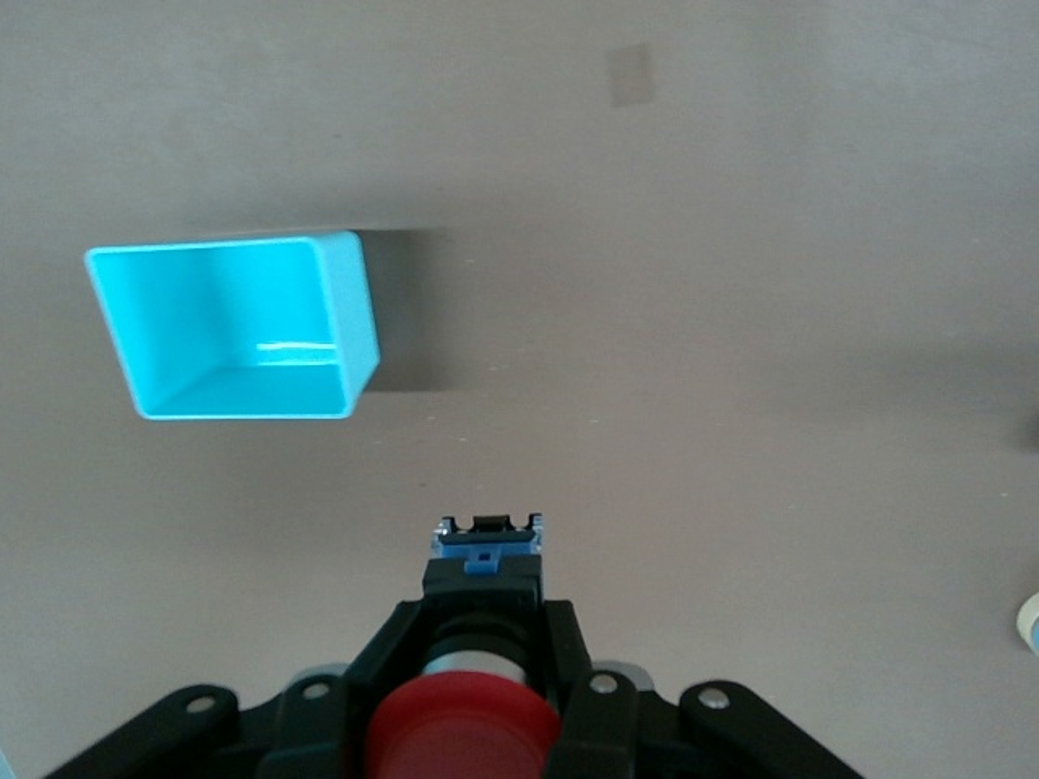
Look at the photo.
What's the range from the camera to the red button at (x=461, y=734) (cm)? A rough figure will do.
11 cm
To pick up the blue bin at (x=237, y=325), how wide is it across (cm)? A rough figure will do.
16 cm
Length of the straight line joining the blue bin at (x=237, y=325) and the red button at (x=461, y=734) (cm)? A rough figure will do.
40 cm
